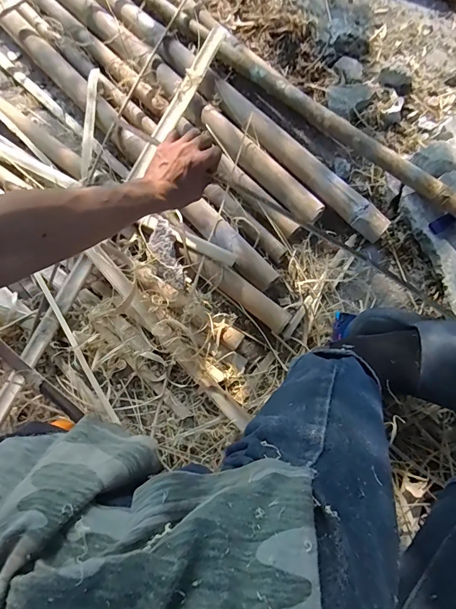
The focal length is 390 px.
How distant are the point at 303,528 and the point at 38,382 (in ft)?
1.850

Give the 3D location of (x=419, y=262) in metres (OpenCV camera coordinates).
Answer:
(0.358, -0.078, 0.718)

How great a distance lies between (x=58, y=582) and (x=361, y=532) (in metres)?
0.151

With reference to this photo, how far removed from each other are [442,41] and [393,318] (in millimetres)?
709

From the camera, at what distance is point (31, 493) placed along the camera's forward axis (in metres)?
0.219

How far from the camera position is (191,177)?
1.843 feet

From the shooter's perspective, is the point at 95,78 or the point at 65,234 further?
the point at 95,78

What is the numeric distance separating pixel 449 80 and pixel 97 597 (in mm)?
1047

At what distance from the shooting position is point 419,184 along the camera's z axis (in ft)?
2.198

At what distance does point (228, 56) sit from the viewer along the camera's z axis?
0.774m

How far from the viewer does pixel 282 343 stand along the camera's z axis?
2.242 ft

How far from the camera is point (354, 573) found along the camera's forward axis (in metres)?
0.179

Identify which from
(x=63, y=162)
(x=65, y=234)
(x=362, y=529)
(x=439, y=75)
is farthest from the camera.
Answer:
(x=439, y=75)

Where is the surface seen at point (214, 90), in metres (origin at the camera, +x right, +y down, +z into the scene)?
(-0.026, -0.413, 0.745)

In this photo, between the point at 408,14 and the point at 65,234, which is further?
the point at 408,14

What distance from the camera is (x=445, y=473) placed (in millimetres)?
612

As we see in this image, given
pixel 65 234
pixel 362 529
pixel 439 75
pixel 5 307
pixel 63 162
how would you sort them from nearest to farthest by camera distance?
pixel 362 529
pixel 65 234
pixel 5 307
pixel 63 162
pixel 439 75

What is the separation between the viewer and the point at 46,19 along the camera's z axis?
0.809m

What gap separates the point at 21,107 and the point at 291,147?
22.26 inches

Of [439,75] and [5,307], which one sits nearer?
[5,307]

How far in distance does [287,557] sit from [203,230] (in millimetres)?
593

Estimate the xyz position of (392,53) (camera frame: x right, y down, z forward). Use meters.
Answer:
(0.361, -0.550, 0.844)

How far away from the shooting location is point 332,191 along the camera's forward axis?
2.321ft
